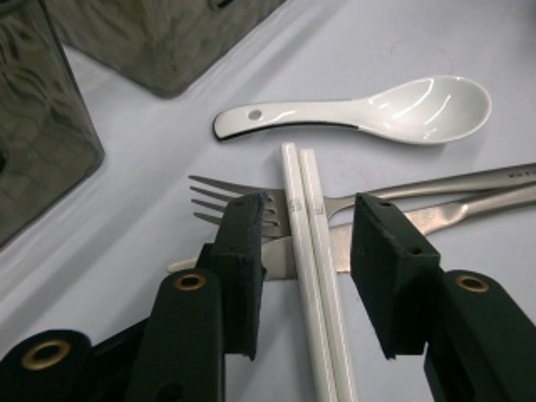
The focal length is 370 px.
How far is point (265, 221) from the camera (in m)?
0.154
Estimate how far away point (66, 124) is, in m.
0.133
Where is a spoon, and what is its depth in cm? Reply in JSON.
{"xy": [427, 113], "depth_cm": 18.7}
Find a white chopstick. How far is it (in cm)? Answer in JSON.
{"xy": [319, 347], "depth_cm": 13.3}
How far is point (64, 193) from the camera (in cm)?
15.1
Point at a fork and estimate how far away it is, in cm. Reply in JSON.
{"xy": [510, 176], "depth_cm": 17.9}
